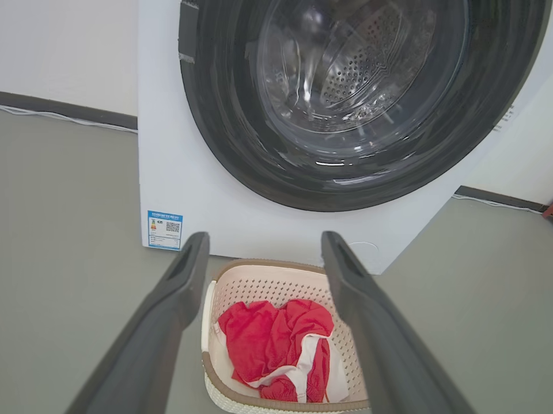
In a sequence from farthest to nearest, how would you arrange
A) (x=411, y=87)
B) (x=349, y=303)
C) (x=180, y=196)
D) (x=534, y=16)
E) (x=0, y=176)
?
(x=0, y=176) > (x=180, y=196) > (x=411, y=87) > (x=534, y=16) > (x=349, y=303)

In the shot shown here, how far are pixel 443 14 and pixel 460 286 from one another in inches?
29.08

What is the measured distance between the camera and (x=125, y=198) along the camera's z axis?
714mm

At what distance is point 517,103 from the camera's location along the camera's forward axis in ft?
1.408

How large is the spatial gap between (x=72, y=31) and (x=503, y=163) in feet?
5.246

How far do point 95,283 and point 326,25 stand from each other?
609mm

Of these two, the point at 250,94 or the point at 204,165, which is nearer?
the point at 250,94

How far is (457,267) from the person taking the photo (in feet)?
2.920

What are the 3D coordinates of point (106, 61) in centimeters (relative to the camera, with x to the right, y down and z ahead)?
(-55.7, -47.7, 87.5)

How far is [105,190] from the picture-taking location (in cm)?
71.5

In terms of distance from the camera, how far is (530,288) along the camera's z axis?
0.912 meters

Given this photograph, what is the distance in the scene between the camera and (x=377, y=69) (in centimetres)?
43.8

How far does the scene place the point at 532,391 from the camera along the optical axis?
637mm

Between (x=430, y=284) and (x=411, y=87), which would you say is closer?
(x=411, y=87)

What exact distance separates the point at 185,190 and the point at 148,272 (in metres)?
0.206

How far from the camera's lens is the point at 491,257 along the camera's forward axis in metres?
0.975

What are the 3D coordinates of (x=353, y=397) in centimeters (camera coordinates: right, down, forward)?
(12.8, 31.6, 47.1)

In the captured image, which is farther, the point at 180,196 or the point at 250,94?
the point at 180,196

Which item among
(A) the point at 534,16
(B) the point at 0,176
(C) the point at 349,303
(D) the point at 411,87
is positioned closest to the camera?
(C) the point at 349,303

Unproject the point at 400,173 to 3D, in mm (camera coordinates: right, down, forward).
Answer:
(217, -59, 500)

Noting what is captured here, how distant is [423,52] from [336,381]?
0.561 metres

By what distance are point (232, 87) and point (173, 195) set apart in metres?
0.241

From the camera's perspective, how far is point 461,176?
1.727 ft
